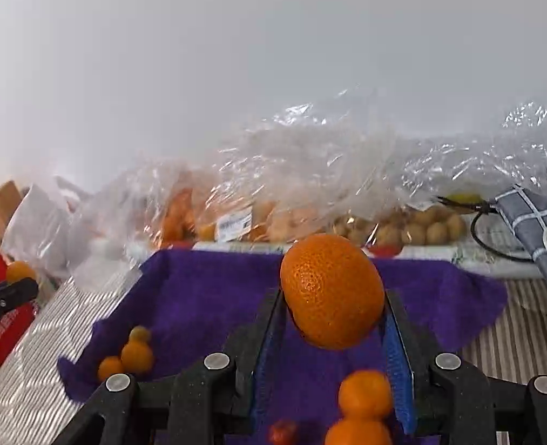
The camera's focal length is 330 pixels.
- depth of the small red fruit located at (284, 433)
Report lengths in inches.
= 7.5
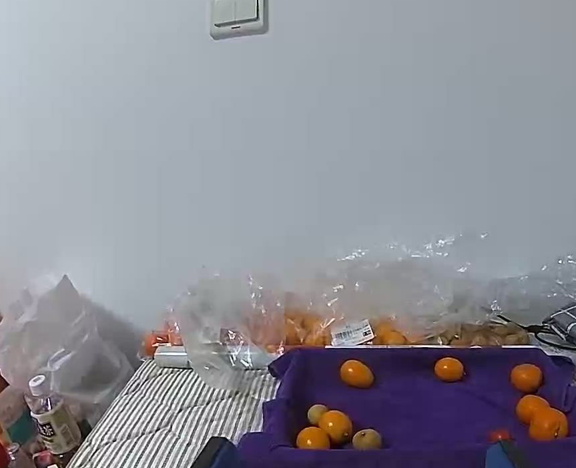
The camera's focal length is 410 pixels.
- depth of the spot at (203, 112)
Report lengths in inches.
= 24.5
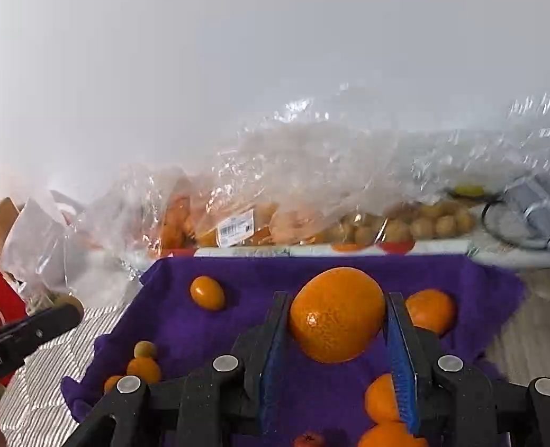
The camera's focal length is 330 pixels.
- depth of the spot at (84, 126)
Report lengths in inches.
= 19.9
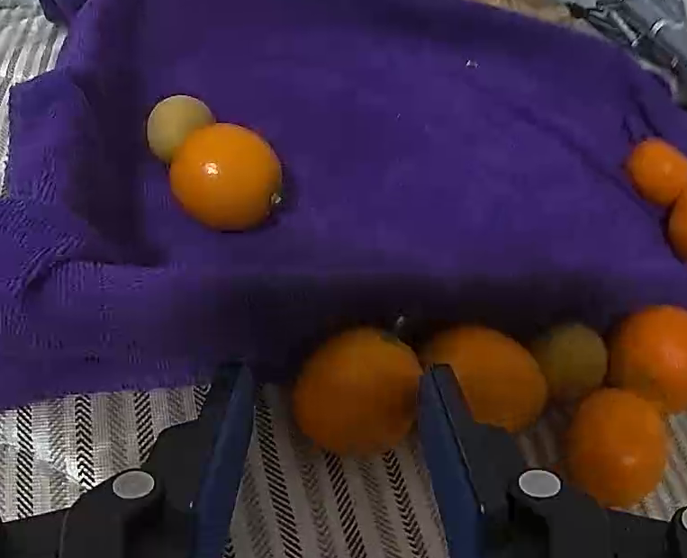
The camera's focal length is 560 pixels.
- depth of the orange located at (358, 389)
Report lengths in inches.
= 4.8
